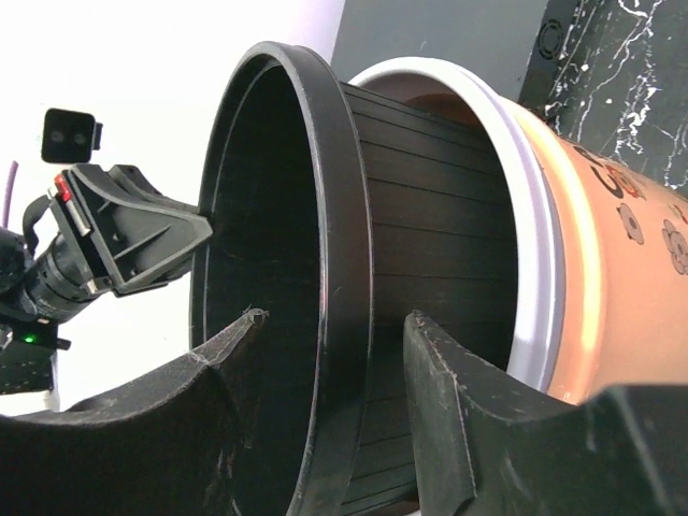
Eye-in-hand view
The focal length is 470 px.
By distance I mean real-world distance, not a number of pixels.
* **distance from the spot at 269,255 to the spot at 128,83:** 0.549 m
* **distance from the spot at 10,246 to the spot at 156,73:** 0.475 m
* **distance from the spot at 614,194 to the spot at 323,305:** 0.162 m
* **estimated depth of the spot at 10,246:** 0.361 m
